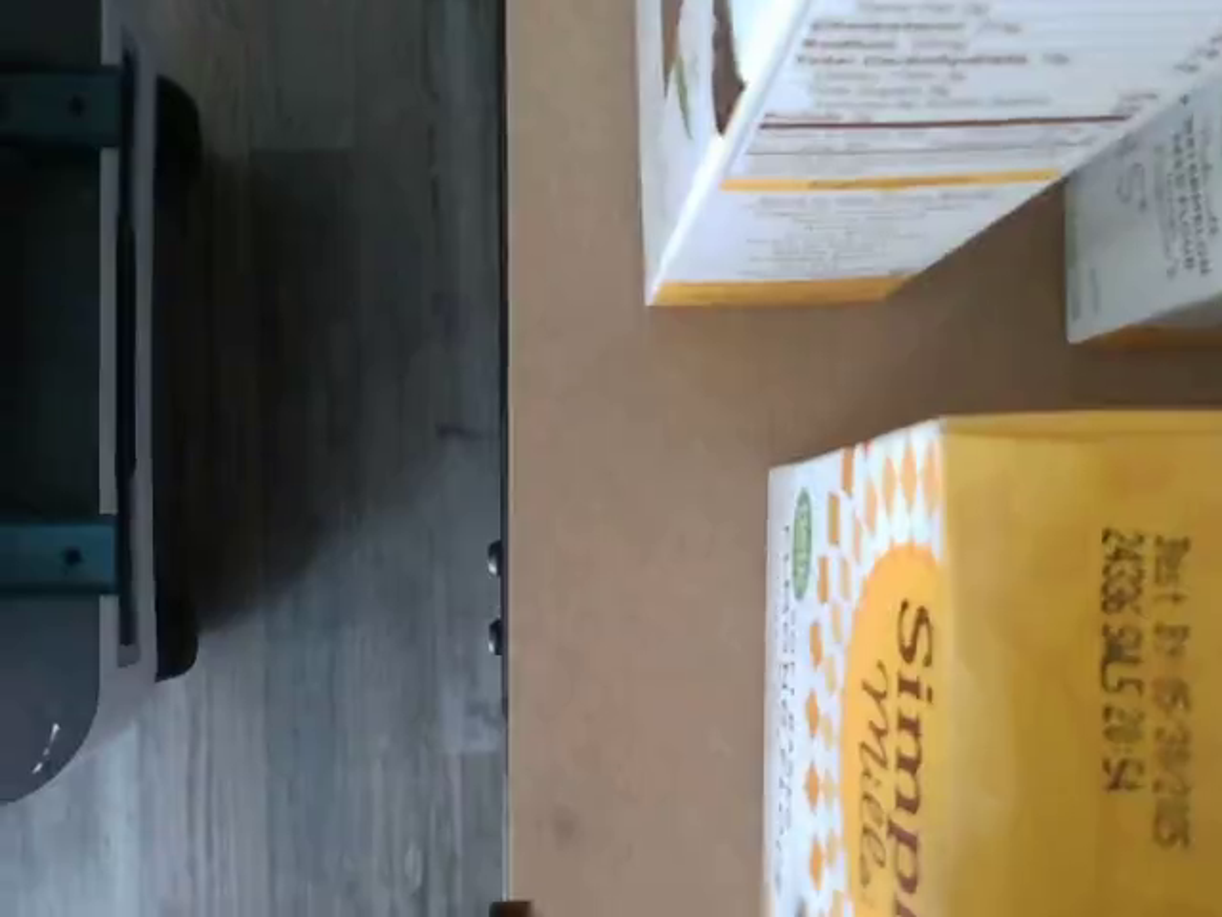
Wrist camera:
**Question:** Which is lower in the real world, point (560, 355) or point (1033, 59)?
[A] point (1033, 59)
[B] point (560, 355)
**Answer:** [B] point (560, 355)

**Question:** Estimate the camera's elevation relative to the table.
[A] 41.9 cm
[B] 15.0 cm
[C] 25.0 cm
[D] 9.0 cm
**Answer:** [C] 25.0 cm

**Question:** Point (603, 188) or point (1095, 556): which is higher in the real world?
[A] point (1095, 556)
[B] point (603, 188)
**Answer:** [A] point (1095, 556)

